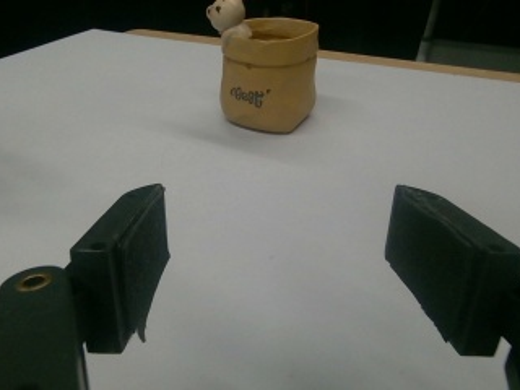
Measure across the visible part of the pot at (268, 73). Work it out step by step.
Physical span: about 7.4 cm
Edges: (223, 75), (314, 75)
Span in the image = 314 - 223 = 91 px
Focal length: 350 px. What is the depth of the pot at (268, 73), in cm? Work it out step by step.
Distance = focal length * physical span / span in the image = 350 * 7.4 / 91 = 28.5 cm
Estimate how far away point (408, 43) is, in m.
1.504
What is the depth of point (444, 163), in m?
0.255
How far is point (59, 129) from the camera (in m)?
0.338
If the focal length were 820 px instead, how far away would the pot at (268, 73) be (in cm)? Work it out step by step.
Distance = focal length * physical span / span in the image = 820 * 7.4 / 91 = 66.7 cm
